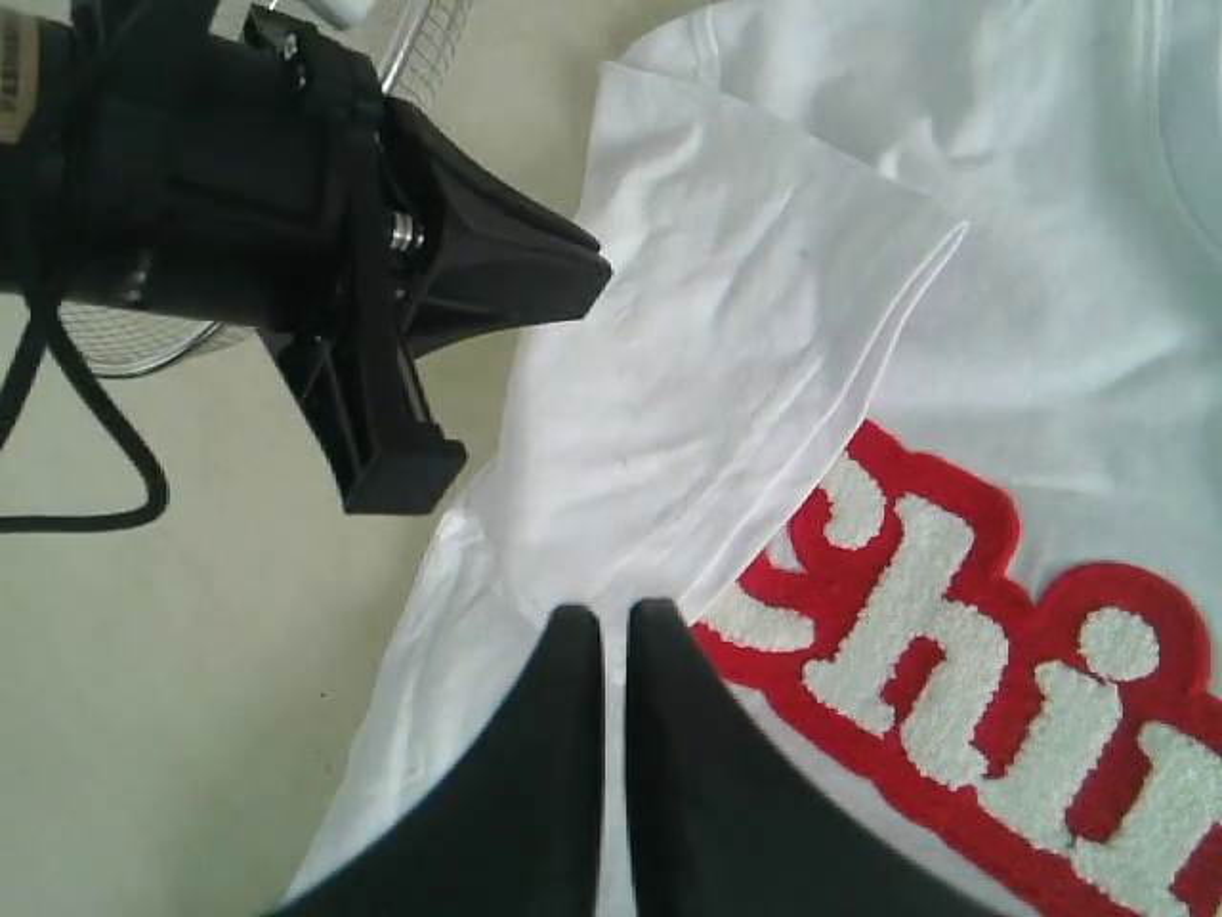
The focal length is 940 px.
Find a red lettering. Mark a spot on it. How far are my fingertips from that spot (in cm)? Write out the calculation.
Where the fingertips would meet: pixel (618, 679), depth ≈ 12.0 cm
Red lettering: pixel (955, 650), depth ≈ 25.0 cm
Ahead = object depth - fingertip depth = 25.0 - 12.0 = 13.0 cm
Right of the fingertips ≈ 9.1 cm
Down from the fingertips ≈ 2.9 cm
Total distance = sqrt(ahead^2 + right^2 + down^2) = sqrt(13.0^2 + 9.1^2 + 2.9^2) = 16.1 cm
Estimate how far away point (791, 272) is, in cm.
28.6
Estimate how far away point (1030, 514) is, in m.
0.250
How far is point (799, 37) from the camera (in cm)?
30.7
